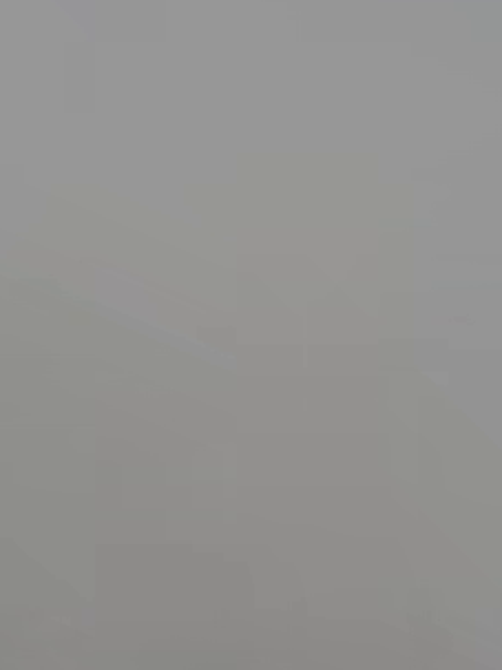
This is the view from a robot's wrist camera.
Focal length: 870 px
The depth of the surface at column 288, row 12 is 224 millimetres.
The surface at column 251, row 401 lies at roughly 227 millimetres from the camera.
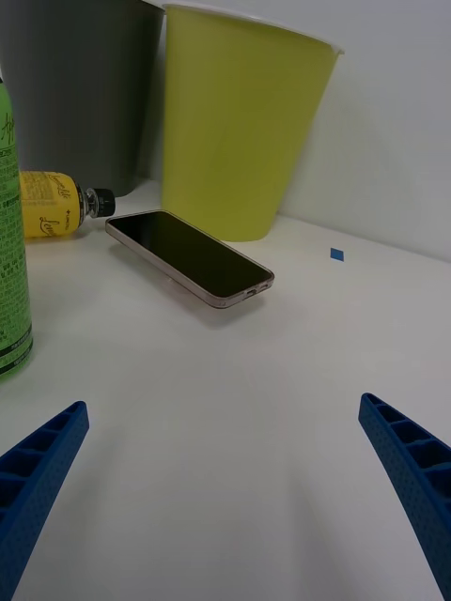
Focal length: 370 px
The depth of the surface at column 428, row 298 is 463 millimetres.
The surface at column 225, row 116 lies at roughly 392 millimetres from the camera.
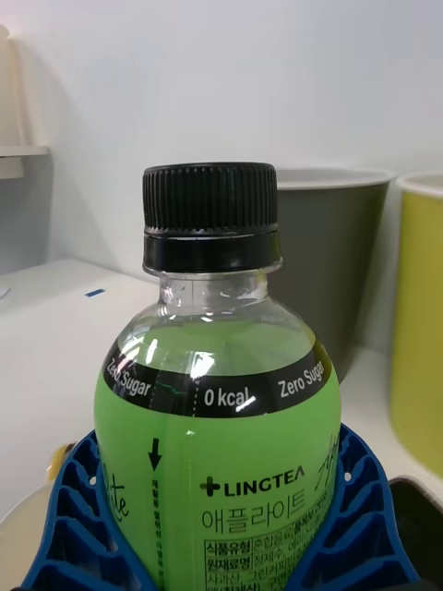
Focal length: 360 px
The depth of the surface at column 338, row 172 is 426 millimetres.
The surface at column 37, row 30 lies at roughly 688 millimetres from the camera.
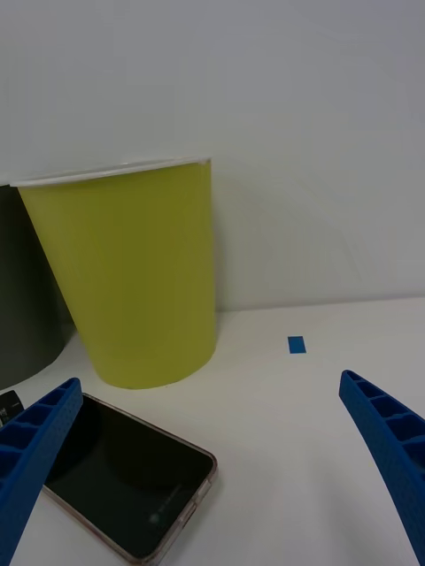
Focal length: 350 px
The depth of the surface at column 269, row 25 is 381 millimetres.
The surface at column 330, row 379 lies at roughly 364 millimetres from the camera.
